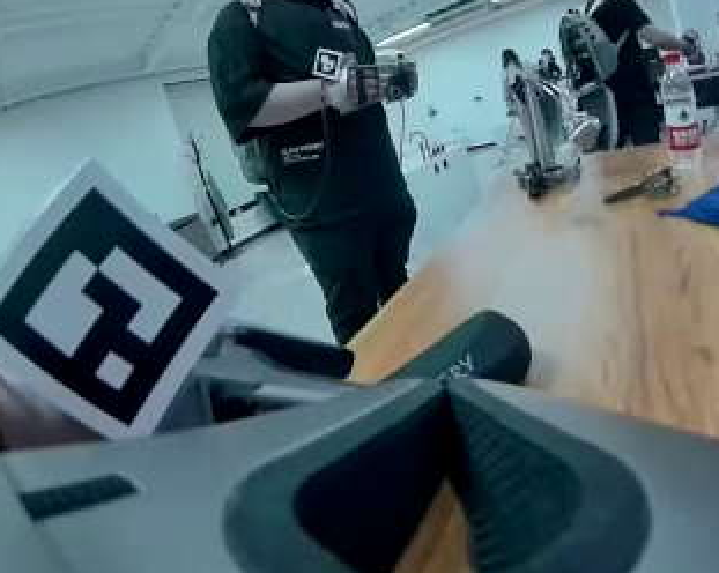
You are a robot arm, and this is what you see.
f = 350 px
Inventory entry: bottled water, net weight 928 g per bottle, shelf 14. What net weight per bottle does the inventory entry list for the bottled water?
928 g
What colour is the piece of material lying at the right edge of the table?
Blue
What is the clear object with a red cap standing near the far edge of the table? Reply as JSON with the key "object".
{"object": "plastic bottle"}
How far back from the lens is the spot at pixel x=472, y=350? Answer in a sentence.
From the lens, the spot at pixel x=472, y=350 is about 23.7 cm away.
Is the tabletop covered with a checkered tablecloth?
No, the tabletop is bare wood.
